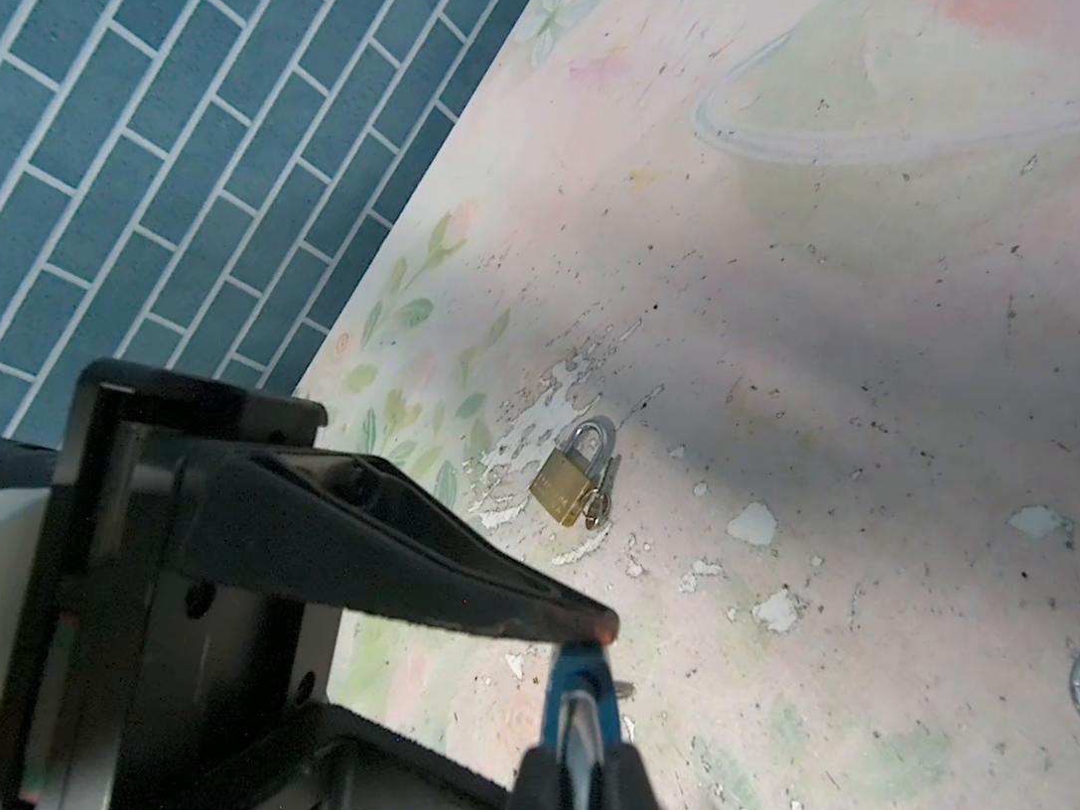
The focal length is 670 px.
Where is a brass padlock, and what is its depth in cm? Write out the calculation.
Position in the image: (567, 482)
Edges: (549, 511), (609, 420)
Size in pixels = √((609 − 549)² + (511 − 420)²) = 109 px
Actual size ≈ 5.5 cm
Distance from the camera = focal length × actual size ÷ size in pixels = 670 × 5.5 ÷ 109 = 33.8 cm
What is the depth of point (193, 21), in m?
0.56
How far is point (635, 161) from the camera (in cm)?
43.7
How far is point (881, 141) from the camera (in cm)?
31.9
